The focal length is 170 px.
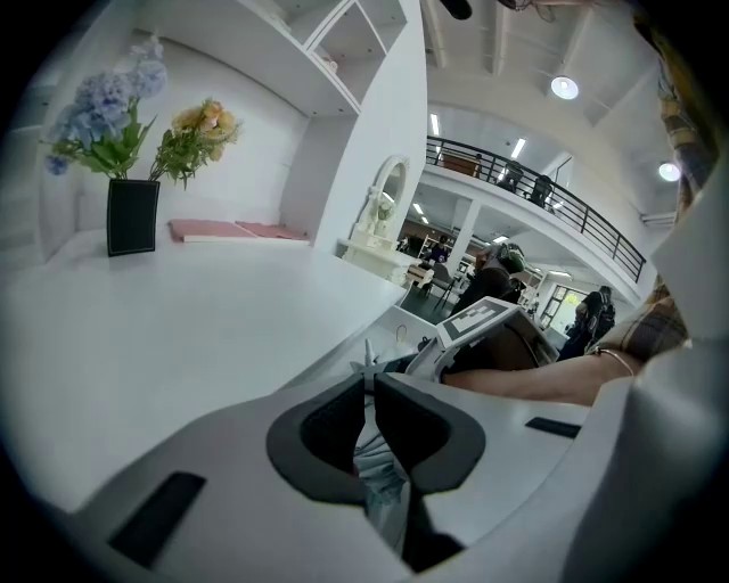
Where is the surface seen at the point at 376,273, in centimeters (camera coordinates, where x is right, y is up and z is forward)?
(7.4, 10.1, 105.9)

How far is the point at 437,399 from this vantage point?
0.228 feet

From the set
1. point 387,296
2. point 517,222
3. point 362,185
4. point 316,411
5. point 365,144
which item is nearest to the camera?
point 316,411

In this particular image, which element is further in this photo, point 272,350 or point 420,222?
point 420,222

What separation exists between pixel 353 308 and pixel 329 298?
1.72 inches

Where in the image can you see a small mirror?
(386, 204)

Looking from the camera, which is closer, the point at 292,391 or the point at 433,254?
the point at 292,391

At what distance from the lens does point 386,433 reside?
8.7cm

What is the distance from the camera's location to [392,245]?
5.394 feet

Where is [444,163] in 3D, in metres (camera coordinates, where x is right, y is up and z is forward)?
(1.845, 2.919, 3.221)

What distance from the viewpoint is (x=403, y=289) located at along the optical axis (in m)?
0.498

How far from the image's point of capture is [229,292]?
0.643ft

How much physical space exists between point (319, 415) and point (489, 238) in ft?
17.349

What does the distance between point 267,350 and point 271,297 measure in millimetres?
100

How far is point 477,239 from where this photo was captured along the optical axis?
12.762 ft

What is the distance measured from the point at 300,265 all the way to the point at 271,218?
0.397 meters

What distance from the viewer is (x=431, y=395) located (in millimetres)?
73

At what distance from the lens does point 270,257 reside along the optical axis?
0.356m
